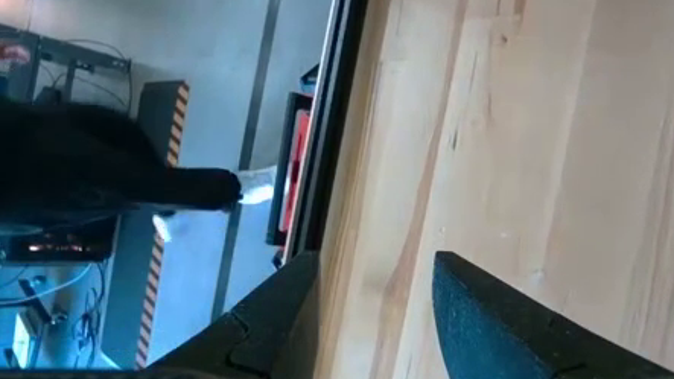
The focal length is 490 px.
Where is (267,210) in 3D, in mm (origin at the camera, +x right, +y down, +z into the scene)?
(-260, 79, 1834)

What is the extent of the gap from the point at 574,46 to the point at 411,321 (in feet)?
0.688

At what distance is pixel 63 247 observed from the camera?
2575mm

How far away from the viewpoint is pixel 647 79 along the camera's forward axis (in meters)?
0.265

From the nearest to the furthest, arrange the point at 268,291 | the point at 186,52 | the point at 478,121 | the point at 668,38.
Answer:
the point at 268,291, the point at 668,38, the point at 478,121, the point at 186,52

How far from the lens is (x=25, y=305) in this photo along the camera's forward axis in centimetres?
318.9

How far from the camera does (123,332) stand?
2500 millimetres

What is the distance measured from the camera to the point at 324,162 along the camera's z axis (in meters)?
0.415

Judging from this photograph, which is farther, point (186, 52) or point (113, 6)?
point (113, 6)

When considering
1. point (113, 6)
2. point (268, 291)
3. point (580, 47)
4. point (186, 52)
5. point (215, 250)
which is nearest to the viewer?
point (268, 291)

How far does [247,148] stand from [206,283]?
0.597m

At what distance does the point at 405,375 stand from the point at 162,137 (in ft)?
7.664

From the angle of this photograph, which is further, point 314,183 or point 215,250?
point 215,250

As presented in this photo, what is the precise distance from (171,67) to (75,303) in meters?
1.589

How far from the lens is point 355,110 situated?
0.413 meters

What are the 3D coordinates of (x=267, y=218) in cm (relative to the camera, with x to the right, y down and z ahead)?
(-26.0, 10.7, 183.1)

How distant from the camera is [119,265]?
262.5cm

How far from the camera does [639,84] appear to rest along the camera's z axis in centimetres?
26.7

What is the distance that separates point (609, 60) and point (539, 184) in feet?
0.265

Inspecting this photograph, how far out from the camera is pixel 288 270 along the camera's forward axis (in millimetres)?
93

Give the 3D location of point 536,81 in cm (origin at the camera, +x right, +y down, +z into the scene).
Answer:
(12.5, -6.8, 30.8)

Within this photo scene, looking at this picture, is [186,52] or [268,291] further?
[186,52]

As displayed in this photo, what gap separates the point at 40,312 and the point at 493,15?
3.648 meters
